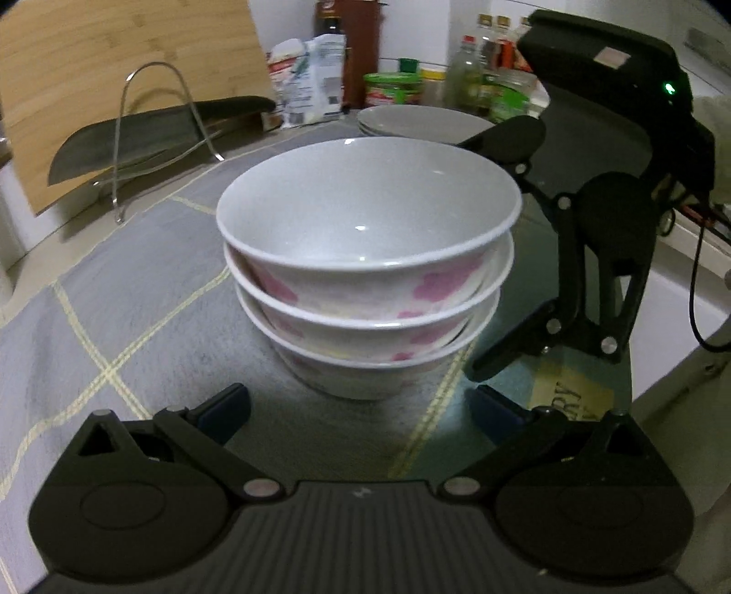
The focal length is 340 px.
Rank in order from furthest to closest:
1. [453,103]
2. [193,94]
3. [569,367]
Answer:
1. [453,103]
2. [193,94]
3. [569,367]

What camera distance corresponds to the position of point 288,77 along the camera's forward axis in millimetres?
418

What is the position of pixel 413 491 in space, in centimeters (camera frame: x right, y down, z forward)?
(1.0, 3.6, 5.8)

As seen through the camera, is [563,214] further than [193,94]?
No

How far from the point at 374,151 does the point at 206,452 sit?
0.474 feet

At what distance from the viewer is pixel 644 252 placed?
10.5 centimetres

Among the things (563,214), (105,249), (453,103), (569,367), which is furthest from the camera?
(453,103)

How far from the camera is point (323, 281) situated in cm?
8.3

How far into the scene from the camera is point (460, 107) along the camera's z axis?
0.567m

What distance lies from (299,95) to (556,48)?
43.3 cm

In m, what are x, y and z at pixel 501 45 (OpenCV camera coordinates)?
(0.306, -0.573, 0.537)

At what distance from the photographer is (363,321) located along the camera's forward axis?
0.294 ft

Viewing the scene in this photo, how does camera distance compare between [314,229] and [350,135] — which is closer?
[314,229]

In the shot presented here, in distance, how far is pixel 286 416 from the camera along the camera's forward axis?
144mm

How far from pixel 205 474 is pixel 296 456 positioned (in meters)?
0.076

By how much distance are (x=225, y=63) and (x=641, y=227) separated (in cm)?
45.8

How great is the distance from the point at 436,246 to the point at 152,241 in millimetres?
230

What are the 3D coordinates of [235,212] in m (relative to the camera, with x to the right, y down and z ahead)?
(-0.047, -0.035, 0.116)

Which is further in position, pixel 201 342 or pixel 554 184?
pixel 201 342

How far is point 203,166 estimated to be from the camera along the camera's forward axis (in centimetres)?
36.2

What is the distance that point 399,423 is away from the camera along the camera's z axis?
145 millimetres

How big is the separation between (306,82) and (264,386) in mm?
474

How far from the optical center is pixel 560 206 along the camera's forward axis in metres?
0.142
